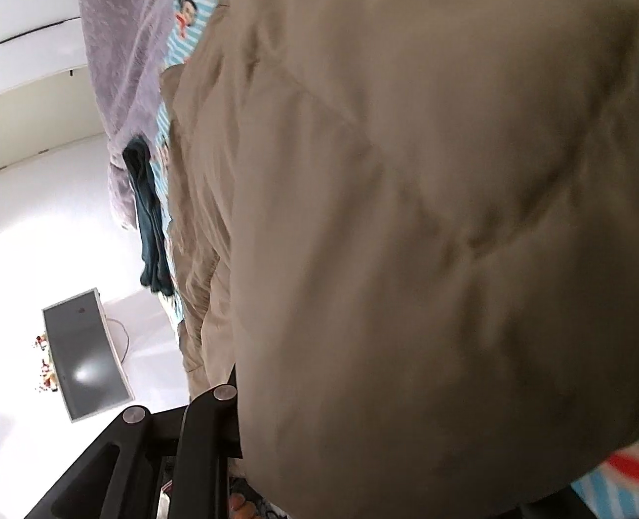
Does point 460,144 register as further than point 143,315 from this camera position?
No

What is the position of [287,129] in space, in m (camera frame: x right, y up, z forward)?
(-0.011, 0.044, 0.097)

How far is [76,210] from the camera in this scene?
166.8 centimetres

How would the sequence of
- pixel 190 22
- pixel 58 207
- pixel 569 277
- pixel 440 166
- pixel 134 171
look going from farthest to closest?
pixel 58 207, pixel 134 171, pixel 190 22, pixel 440 166, pixel 569 277

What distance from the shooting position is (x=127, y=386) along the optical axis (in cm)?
136.8

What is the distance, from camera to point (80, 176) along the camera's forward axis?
1.79m

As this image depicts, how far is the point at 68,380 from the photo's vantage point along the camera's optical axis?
3.916 feet

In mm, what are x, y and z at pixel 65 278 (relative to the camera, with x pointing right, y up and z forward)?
(-1613, -126, 1441)

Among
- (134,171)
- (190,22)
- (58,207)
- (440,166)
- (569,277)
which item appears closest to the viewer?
(569,277)

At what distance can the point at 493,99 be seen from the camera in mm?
49

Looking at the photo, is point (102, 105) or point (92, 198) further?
point (92, 198)

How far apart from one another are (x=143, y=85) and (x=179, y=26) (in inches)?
12.94

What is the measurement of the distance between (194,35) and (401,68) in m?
0.35

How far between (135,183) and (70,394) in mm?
1442

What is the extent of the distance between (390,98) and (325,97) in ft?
0.08

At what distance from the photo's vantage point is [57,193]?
1617 millimetres

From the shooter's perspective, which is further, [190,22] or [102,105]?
[102,105]

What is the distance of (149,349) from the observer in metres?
1.55

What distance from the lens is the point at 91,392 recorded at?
48.90 inches

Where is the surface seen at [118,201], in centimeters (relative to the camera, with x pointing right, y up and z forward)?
(-75.5, 22.0, 95.4)

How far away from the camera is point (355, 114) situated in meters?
0.08

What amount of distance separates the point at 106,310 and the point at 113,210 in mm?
860

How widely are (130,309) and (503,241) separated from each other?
2.00 m
